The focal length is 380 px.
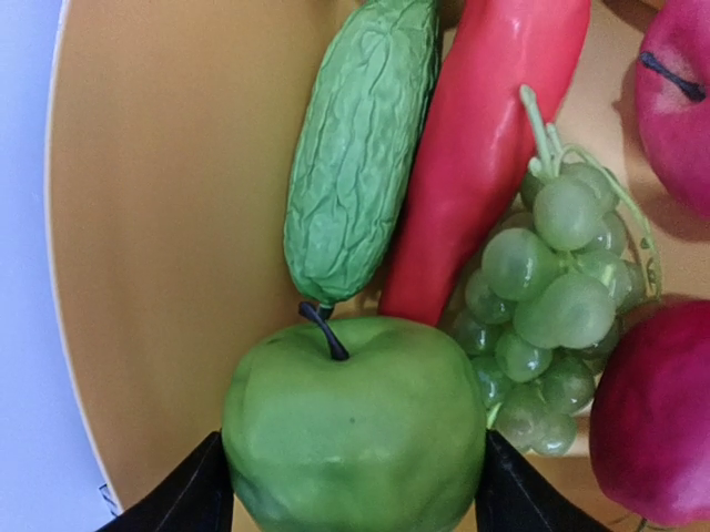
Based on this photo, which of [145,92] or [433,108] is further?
[433,108]

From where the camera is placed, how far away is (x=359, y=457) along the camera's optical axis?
0.07 meters

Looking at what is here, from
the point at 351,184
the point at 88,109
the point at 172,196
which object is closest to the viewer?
the point at 88,109

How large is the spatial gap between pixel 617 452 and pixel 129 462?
0.13 m

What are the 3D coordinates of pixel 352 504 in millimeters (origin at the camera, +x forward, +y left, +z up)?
(66, 0, -50)

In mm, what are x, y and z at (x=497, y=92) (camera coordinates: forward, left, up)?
(93, -40, 47)

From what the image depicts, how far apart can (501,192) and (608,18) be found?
0.10 m

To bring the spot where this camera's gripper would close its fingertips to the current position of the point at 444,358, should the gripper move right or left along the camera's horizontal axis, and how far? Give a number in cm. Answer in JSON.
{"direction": "right", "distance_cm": 2.2}

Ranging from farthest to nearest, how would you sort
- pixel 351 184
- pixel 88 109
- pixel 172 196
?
pixel 351 184 → pixel 172 196 → pixel 88 109

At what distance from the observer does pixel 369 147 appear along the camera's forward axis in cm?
11.0

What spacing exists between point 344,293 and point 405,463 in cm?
6.0

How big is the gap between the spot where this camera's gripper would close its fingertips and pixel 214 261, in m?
0.07

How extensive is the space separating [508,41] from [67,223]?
119mm

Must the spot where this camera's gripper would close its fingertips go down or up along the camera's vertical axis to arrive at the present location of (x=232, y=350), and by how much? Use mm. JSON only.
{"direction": "up", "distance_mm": 24}

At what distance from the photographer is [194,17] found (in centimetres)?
8.3

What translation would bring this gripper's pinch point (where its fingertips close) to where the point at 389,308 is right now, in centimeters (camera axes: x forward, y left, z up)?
(3.8, -1.3, 3.5)

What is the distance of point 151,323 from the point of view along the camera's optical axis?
0.09 metres

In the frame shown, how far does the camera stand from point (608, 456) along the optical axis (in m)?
0.08

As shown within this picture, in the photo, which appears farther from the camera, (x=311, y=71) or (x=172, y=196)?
(x=311, y=71)

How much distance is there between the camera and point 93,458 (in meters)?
0.36

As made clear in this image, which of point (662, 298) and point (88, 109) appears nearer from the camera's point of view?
point (88, 109)

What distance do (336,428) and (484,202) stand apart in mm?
75

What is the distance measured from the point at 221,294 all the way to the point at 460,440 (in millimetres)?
76

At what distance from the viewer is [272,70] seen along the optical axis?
113 millimetres

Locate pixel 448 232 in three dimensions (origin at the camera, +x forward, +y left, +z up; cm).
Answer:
(11.4, -3.0, 0.9)

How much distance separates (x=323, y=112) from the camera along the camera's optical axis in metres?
0.11

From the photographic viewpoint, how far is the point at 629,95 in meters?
0.11
